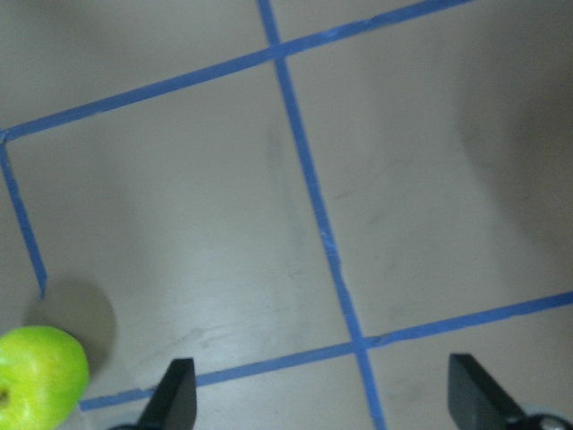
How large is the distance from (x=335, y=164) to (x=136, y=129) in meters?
0.159

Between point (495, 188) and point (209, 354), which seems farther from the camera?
point (209, 354)

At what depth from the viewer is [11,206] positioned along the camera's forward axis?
1.136 ft

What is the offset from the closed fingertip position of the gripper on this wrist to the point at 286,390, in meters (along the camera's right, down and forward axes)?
(-0.014, 0.087, 0.183)

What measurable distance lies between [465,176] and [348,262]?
0.109 meters

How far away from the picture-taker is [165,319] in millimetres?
346

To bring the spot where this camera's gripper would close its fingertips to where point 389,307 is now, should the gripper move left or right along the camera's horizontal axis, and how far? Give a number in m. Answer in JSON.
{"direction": "right", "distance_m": 0.068}

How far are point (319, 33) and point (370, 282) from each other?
193mm

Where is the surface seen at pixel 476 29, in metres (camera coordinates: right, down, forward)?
(0.136, -0.134, 0.299)

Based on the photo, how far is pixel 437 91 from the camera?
0.306 m

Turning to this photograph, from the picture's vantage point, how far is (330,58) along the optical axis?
310mm

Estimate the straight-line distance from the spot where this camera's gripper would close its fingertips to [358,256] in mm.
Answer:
173

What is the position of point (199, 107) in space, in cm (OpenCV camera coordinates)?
(-6.9, -8.4, 32.3)

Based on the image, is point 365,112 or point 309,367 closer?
point 365,112

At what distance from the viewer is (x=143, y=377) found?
13.94 inches

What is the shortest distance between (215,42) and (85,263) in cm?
20.8

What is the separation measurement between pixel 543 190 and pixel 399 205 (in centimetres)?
10.6

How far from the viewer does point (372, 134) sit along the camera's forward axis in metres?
0.314

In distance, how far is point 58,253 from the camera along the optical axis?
34.8 cm

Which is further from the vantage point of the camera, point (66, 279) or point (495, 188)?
point (66, 279)

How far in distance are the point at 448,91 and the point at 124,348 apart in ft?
1.086

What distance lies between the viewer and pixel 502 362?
0.325m

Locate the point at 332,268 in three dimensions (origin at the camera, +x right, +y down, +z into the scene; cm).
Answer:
(3.5, 4.2, 32.8)

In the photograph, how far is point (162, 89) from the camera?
1.061ft

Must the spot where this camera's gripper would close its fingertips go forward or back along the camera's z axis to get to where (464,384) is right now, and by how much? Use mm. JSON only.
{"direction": "back", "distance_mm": 28}
